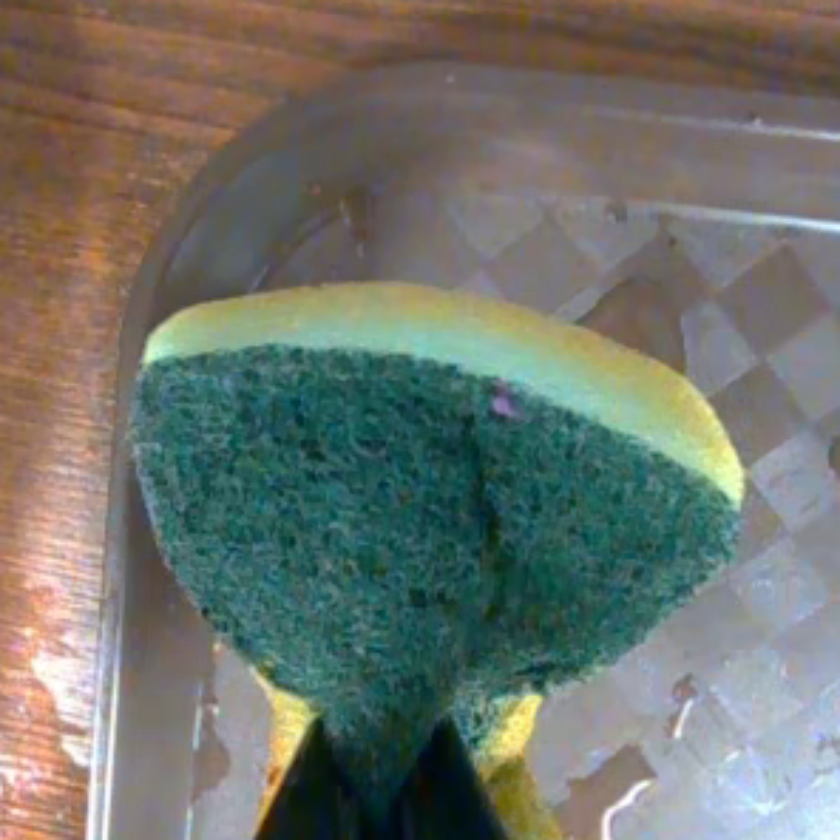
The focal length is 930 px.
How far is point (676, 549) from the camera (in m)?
0.082
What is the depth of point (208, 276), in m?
0.151
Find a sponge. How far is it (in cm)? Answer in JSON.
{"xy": [441, 478], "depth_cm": 7.7}
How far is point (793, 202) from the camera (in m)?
0.139
